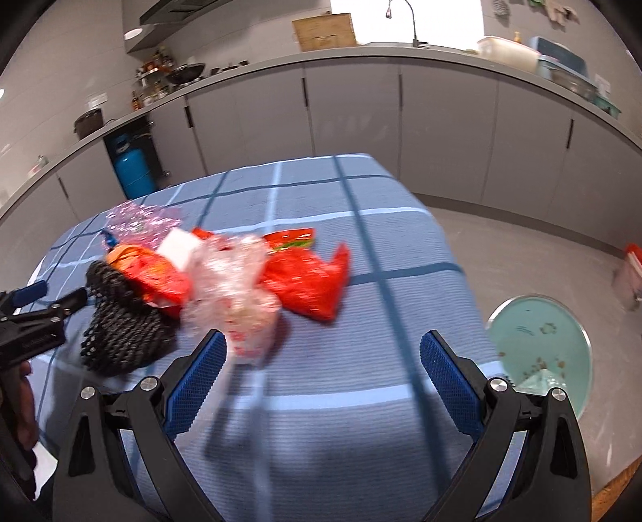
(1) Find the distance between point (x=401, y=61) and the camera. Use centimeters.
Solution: about 73.6 cm
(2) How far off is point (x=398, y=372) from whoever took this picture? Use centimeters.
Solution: about 15.0 cm
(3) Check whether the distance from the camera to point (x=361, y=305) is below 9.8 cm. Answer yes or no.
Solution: no
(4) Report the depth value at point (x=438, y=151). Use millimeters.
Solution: about 951 mm
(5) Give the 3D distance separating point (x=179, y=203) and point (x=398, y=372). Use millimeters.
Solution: about 414 mm
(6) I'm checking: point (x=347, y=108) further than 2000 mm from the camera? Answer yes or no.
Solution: no
